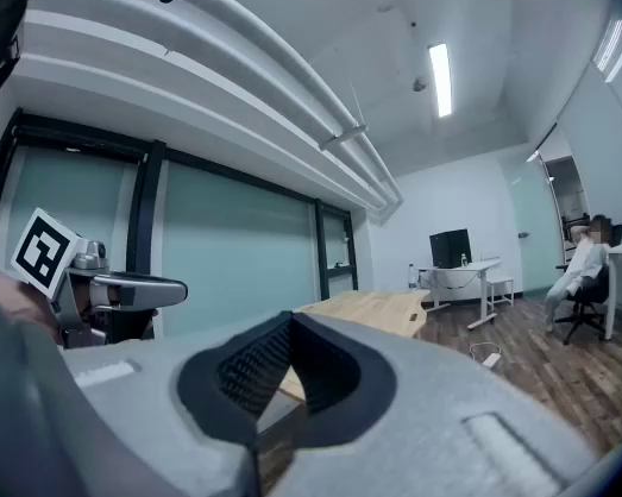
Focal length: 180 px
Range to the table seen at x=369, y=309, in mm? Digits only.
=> 1116
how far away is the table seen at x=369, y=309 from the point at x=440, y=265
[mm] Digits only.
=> 1971
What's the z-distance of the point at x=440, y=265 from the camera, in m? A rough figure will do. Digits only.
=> 2.38
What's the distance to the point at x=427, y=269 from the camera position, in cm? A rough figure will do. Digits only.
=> 267
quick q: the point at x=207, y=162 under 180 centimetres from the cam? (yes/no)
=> yes
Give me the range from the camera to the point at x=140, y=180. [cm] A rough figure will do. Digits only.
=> 68
